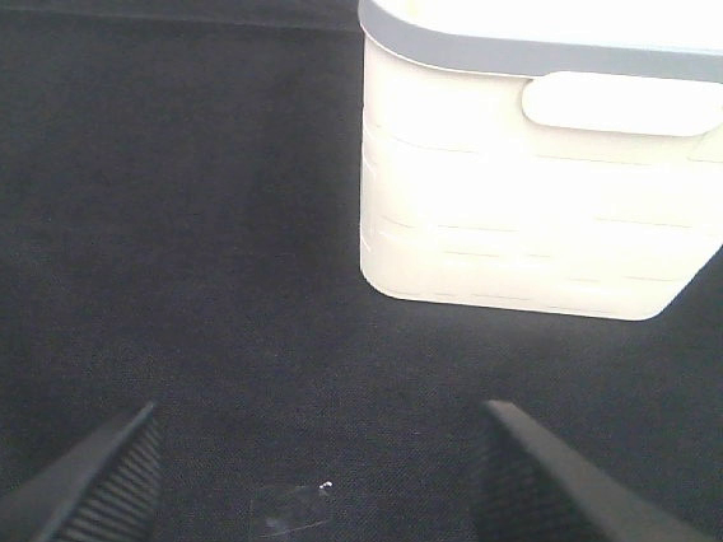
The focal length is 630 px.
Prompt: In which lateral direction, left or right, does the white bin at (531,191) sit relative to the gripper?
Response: right

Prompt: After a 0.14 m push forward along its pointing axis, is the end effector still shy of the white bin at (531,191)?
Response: yes

